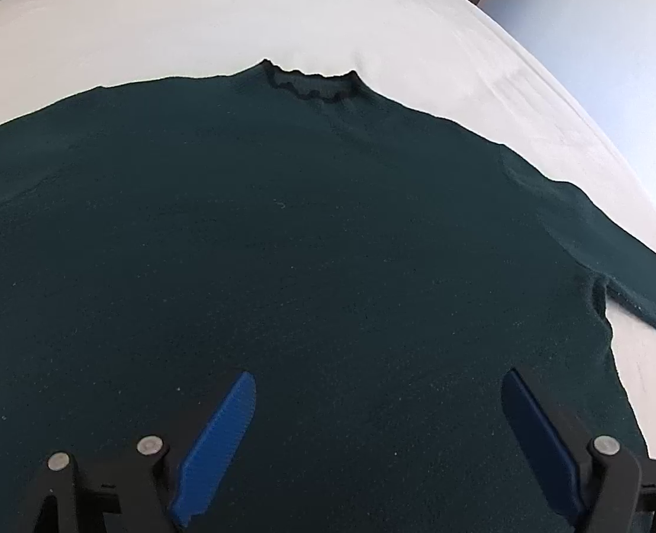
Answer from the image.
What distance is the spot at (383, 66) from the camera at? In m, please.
The depth is 0.336 metres.

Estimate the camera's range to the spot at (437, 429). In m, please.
Roughly 0.137 metres from the viewpoint.

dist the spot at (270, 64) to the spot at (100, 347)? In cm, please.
24.2 centimetres

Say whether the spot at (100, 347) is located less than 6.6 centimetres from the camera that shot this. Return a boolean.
false

